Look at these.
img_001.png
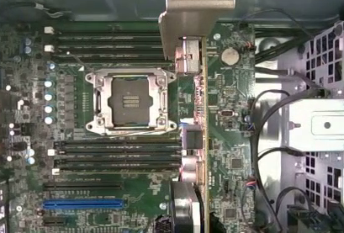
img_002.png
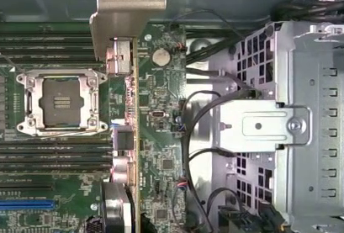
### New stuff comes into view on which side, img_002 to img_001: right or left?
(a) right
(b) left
(b) left

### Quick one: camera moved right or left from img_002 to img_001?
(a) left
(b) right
(a) left

